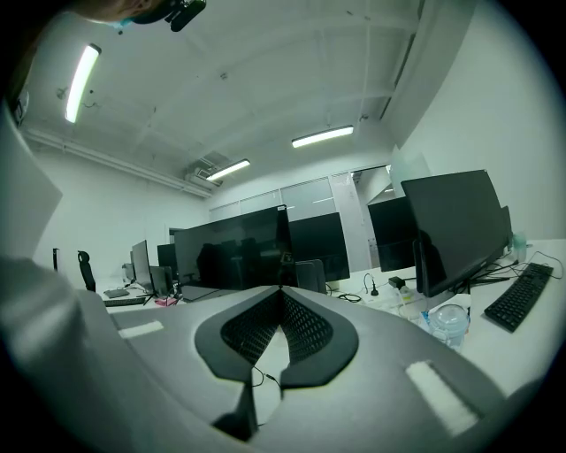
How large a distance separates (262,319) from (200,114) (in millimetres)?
3026

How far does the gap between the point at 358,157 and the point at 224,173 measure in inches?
117.29

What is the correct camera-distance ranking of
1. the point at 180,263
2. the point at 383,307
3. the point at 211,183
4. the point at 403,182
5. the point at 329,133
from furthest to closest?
the point at 211,183, the point at 329,133, the point at 180,263, the point at 383,307, the point at 403,182

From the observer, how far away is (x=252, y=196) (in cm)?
322.1

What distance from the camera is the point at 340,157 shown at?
2652mm

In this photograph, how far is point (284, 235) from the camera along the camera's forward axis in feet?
1.260

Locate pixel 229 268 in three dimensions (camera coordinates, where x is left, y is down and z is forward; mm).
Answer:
(191, 160, 436)

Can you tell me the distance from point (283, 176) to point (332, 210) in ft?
4.450

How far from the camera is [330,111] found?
2.179 meters

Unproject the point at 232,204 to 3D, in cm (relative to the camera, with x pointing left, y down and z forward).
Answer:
(138.2, -48.6, 341.4)

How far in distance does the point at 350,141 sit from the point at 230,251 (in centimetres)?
338.3

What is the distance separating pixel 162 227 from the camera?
245.2cm

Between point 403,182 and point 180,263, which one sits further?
point 180,263

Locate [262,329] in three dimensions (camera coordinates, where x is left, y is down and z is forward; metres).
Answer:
(0.016, 0.076, 0.080)

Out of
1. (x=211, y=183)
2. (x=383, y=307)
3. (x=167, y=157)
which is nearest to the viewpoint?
(x=383, y=307)

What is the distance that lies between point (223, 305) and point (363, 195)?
3.220 metres

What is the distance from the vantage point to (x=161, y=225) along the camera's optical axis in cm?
243.9

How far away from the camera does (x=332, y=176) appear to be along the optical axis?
2698 millimetres

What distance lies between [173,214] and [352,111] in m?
4.770

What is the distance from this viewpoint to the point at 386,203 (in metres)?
0.598

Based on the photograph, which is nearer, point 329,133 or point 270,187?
point 329,133

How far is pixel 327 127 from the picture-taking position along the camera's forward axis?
2.670 meters

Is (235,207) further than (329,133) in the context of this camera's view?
Yes
